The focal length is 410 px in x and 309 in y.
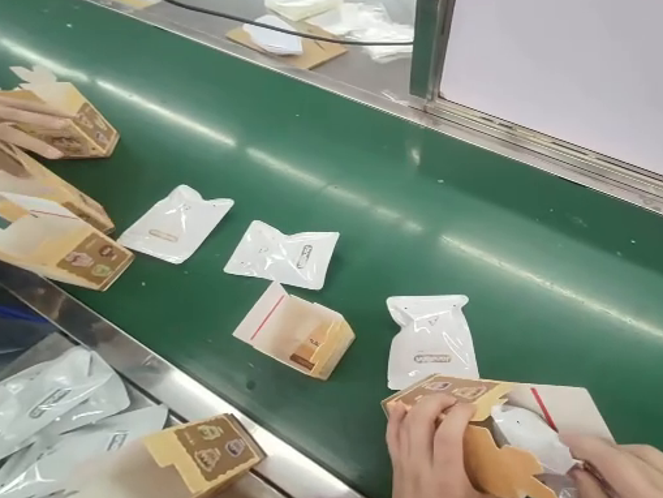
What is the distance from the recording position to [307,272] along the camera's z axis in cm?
56.1

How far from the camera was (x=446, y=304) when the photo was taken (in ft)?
1.638

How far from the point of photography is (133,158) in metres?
0.798

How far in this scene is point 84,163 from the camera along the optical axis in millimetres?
790

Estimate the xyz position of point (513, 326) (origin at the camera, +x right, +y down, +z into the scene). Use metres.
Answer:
(0.239, 0.137, 0.525)

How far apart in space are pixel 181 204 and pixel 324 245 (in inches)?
9.32

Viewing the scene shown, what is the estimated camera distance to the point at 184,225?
63.6 centimetres

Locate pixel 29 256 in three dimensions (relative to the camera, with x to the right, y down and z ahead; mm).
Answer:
(-323, 8, 509)

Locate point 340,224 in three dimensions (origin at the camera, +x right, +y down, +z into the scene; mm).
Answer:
(17, -52, 658)

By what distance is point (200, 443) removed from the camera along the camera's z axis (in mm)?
409

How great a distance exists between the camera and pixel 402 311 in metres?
0.507

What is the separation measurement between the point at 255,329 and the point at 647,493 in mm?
326

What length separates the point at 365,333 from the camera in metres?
0.513

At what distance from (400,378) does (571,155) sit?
538 millimetres

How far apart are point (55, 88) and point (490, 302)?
752 mm

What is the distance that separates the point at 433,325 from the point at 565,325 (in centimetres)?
19.0

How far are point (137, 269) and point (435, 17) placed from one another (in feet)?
2.074

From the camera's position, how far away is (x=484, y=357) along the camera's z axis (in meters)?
0.508
